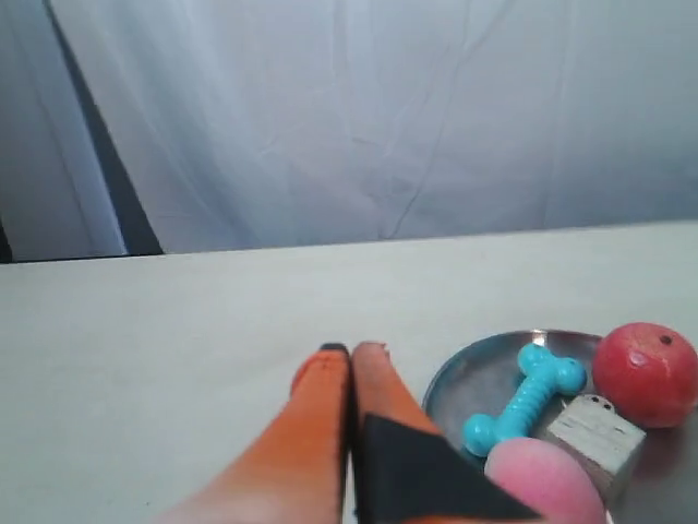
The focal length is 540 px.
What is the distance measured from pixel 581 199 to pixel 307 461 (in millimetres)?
887

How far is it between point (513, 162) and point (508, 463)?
0.576 metres

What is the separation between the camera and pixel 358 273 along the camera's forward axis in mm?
649

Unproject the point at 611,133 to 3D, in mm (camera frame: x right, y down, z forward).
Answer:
(395, -156, 811)

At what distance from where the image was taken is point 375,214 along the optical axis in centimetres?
85.4

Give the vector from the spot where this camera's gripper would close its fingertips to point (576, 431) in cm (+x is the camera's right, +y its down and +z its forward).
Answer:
(15.8, 10.3, 25.8)

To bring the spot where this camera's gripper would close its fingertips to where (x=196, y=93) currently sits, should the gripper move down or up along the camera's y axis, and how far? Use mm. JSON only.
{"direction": "up", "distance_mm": 231}

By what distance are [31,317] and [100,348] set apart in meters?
0.110

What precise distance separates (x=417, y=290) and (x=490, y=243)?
149 millimetres

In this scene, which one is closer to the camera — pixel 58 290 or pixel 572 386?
pixel 572 386

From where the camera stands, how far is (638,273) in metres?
0.636

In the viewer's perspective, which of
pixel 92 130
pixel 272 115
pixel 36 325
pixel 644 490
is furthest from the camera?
pixel 92 130

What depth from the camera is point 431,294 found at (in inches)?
23.91

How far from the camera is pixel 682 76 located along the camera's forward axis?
76.8 cm

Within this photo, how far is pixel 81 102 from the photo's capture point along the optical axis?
2.900 feet

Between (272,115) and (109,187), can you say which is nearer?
(272,115)

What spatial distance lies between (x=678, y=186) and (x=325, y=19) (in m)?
0.610

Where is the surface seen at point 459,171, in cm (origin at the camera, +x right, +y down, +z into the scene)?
(17.4, -10.2, 83.0)

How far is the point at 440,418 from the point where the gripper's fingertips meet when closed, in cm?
34.7

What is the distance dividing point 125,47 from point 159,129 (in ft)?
0.376

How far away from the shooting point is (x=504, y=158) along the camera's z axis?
825 millimetres

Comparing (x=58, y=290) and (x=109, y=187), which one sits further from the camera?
(x=109, y=187)

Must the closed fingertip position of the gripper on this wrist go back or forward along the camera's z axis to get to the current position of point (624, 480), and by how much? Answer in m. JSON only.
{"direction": "forward", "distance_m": 0.258}

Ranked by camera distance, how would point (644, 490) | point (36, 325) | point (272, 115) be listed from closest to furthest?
point (644, 490) < point (36, 325) < point (272, 115)

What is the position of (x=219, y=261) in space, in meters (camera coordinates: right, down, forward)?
(-0.160, 0.030, 0.676)

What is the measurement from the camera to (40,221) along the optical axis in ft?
3.333

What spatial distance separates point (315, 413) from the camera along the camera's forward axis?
0.085 meters
